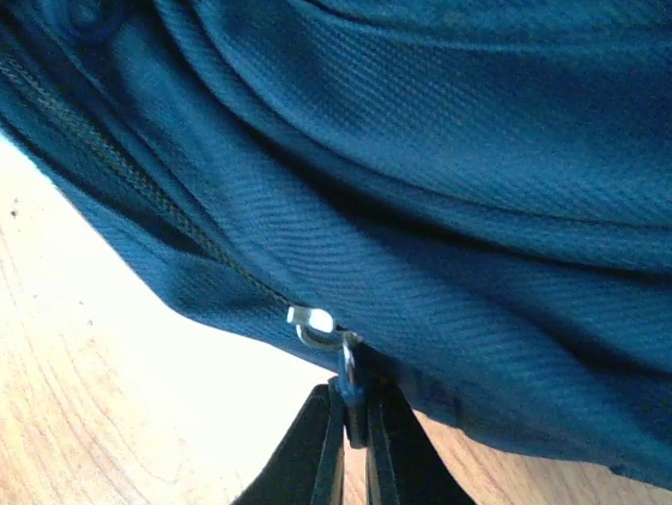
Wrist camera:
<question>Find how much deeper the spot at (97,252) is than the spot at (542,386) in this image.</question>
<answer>Estimated 3.3 inches.</answer>
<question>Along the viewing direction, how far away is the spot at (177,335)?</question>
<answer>Estimated at 5.9 inches.</answer>
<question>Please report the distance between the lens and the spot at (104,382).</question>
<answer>The depth is 6.3 inches.</answer>
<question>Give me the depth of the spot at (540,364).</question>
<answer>The spot at (540,364) sits about 2.8 inches away.</answer>
